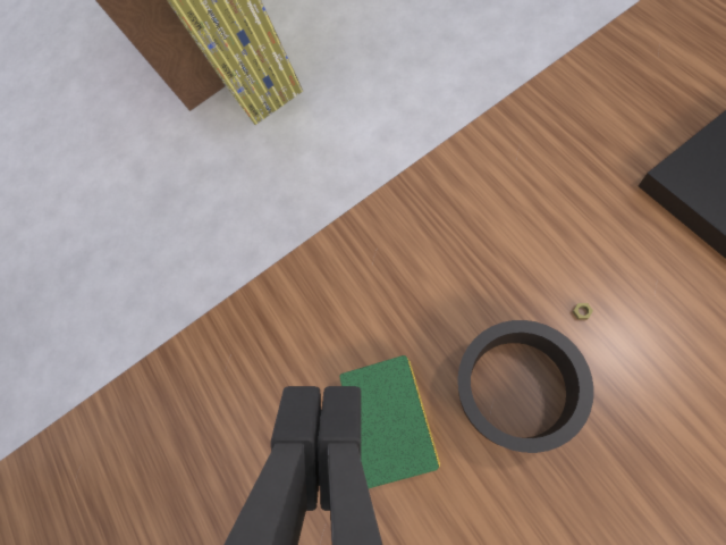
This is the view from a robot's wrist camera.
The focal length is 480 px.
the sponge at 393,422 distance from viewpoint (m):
0.375
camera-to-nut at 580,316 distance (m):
0.395
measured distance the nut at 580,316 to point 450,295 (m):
0.107
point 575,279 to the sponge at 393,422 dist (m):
0.198
